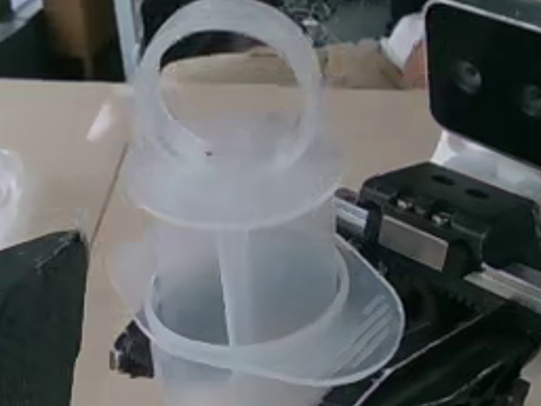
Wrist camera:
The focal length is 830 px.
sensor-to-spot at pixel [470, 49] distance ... 192 mm
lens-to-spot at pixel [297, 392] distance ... 144 mm
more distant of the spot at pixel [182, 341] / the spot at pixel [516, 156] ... the spot at pixel [516, 156]
